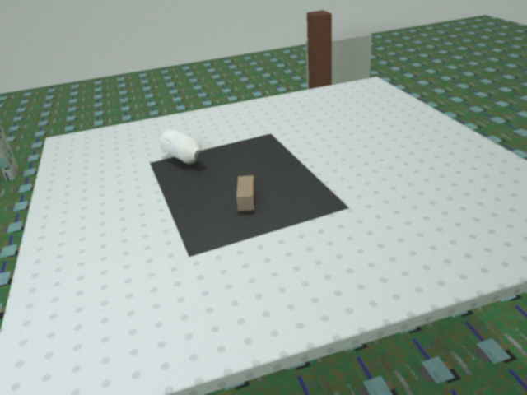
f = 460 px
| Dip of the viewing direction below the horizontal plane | 32 degrees |
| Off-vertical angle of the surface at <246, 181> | 90 degrees |
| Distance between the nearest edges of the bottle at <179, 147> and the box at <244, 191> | 16.3 centimeters |
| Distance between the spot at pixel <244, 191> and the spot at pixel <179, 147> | 28.5 centimeters |
